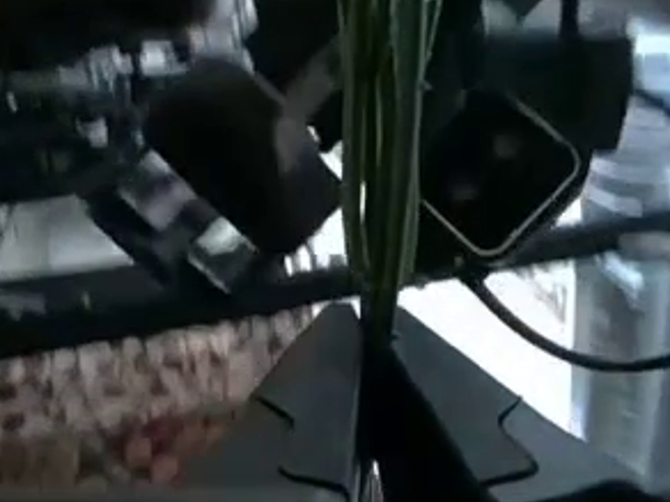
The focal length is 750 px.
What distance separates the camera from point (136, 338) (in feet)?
2.228

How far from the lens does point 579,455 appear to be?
67mm

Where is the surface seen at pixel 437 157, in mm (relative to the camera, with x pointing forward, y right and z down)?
(235, 32, -30)

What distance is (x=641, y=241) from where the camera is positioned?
29.86 inches

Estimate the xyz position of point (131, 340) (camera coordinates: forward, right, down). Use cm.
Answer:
(67.9, -18.7, 8.2)

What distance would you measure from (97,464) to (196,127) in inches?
129.09

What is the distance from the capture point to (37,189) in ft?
6.530

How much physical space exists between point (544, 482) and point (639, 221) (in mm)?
750

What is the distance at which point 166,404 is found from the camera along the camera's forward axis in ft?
11.038

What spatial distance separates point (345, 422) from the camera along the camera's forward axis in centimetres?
7.0

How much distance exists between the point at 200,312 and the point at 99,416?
291.6 centimetres

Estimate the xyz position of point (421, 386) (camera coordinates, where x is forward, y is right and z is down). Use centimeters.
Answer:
(7.9, 0.9, 1.4)

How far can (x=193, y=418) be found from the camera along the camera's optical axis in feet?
10.851

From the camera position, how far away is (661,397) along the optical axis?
2862 millimetres

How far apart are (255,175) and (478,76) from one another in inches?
3.33

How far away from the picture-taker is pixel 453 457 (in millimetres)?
66
